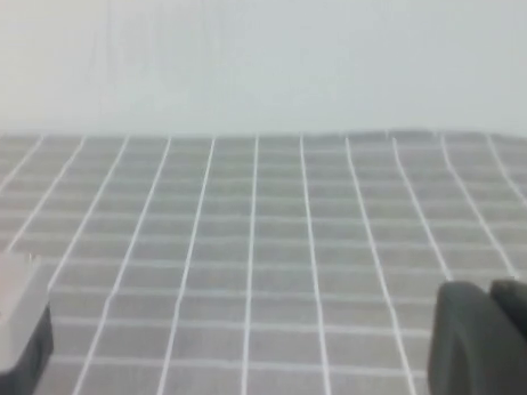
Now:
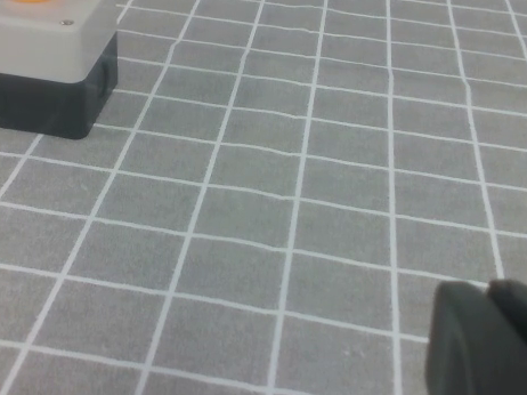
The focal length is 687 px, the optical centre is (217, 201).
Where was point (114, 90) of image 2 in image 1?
[50, 358]
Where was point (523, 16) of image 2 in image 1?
[435, 224]
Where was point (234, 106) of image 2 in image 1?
[171, 361]
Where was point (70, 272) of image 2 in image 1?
out of view
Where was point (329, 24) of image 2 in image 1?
[257, 254]
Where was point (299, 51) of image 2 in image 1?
[231, 288]
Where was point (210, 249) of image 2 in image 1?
out of view
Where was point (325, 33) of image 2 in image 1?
[254, 265]
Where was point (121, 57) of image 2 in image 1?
[56, 321]
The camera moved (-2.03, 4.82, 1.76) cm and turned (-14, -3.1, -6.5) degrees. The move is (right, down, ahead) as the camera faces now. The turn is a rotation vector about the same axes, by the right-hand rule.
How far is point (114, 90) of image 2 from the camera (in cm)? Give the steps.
Same point in image 1: (50, 358)
Lens distortion: small
With the camera's turn undone = (50, 358) rotated by (14, 3.1, 6.5) degrees = (85, 170)
Shift in y = 170 - 90 = 80 px
Pixels from centre = 170 - 201 = -31 px
Depth = (focal length × move down - pixels from centre × move ahead) / shift = (687 × 4.82 - (-31) × 1.76) / 80 = (3311.34 - (-54.56)) / 80 = 3365.9 / 80 = 42.1 cm
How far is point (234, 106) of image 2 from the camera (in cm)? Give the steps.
Same point in image 1: (171, 361)
Lens distortion: small
With the camera's turn undone = (171, 361) rotated by (14, 3.1, 6.5) degrees = (201, 187)
Shift in y = 187 - 106 = 81 px
Pixels from centre = 187 - 201 = -14 px
Depth = (focal length × move down - pixels from centre × move ahead) / shift = (687 × 4.82 - (-14) × 1.76) / 81 = (3311.34 - (-24.64)) / 81 = 3335.98 / 81 = 41.2 cm
